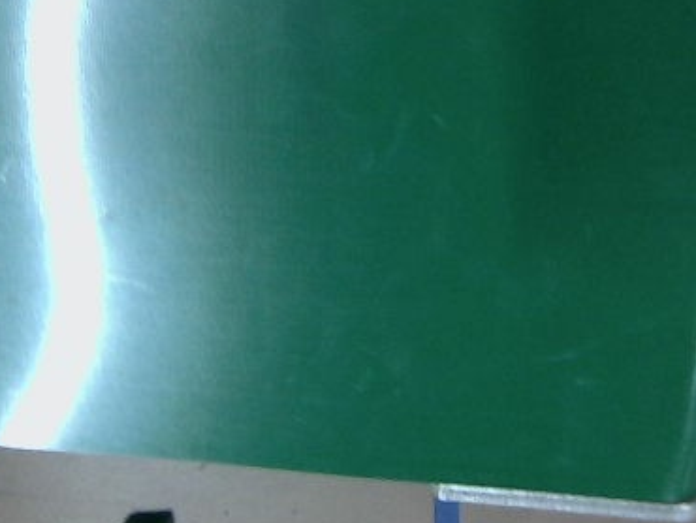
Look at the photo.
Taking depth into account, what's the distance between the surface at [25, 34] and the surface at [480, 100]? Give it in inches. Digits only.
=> 5.1
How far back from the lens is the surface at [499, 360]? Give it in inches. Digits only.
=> 10.1
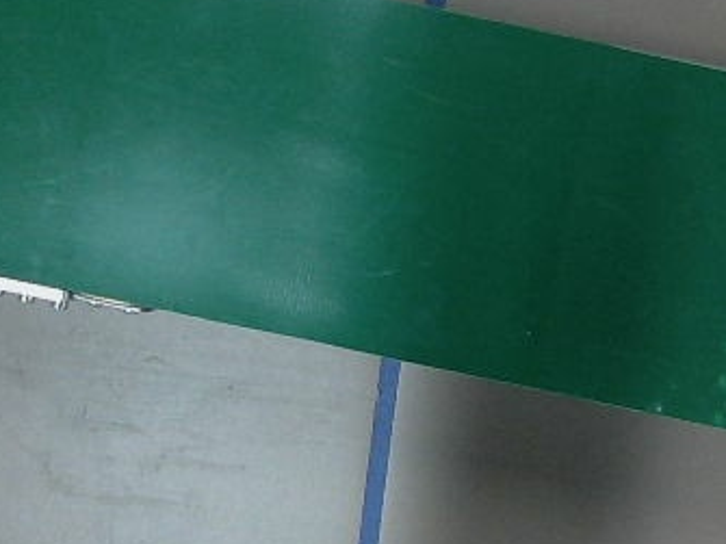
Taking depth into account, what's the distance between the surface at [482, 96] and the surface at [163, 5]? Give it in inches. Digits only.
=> 5.5
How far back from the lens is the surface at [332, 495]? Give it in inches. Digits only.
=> 20.1
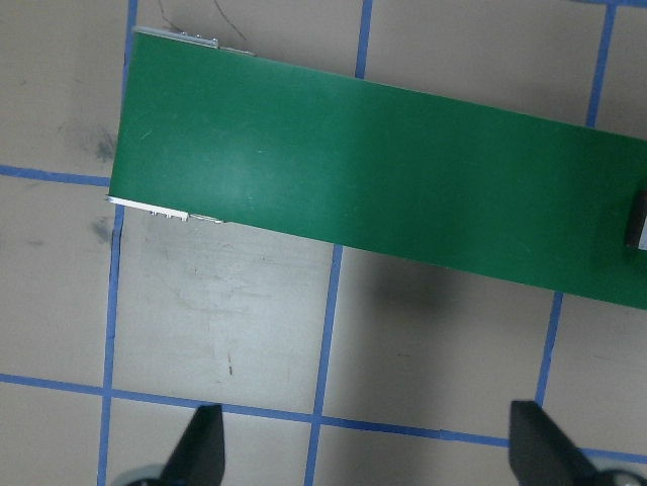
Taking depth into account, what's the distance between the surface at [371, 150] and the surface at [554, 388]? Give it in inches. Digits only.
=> 13.3
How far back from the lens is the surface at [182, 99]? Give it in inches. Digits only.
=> 16.7
